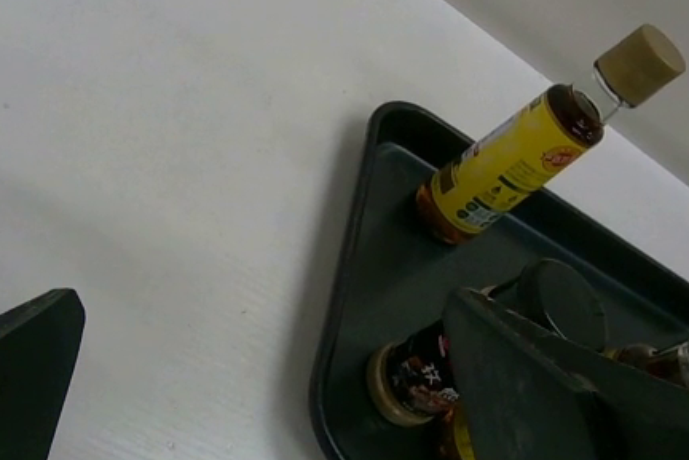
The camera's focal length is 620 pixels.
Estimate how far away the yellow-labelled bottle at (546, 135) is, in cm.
30.7
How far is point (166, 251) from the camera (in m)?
0.281
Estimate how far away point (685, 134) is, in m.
0.589
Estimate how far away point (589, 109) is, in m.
0.297
